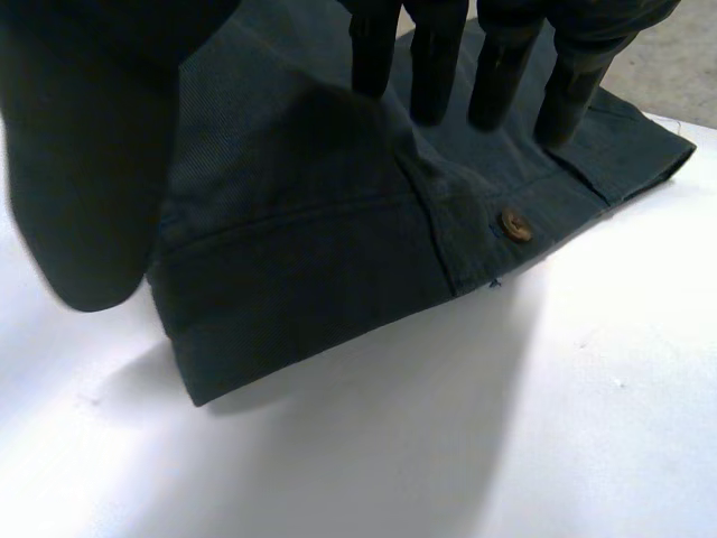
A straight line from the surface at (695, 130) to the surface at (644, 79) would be 9.7 cm long.
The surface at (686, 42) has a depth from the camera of 56.5 cm.
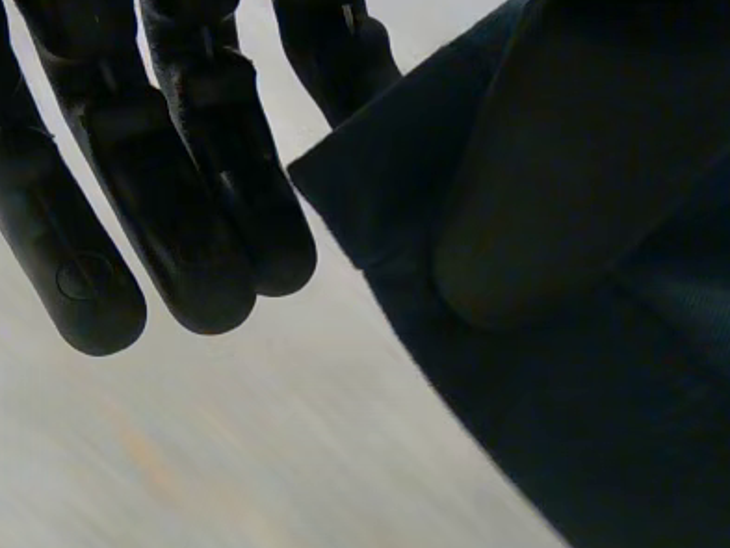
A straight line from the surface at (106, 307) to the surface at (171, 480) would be 46.0 cm long.
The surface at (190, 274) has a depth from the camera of 12.4 cm.
